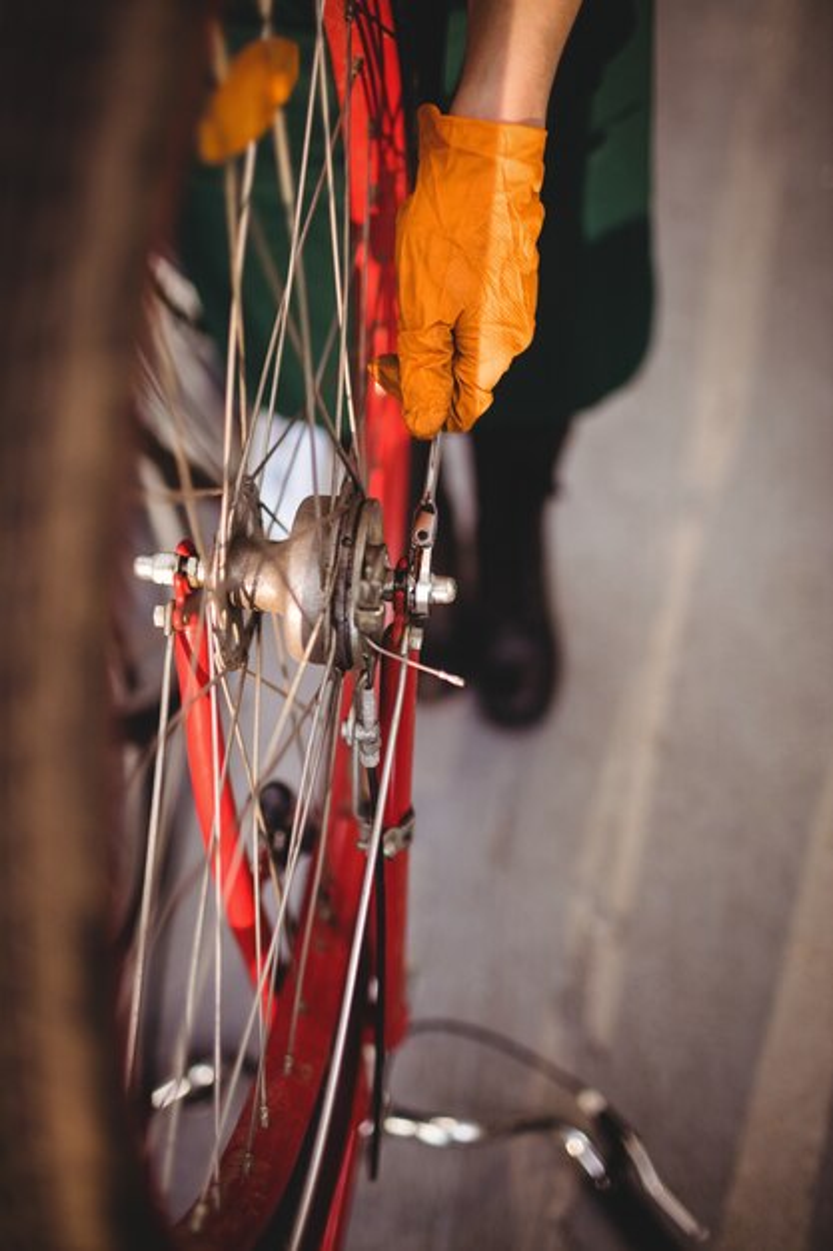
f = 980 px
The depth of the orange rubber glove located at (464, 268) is 0.463 metres.
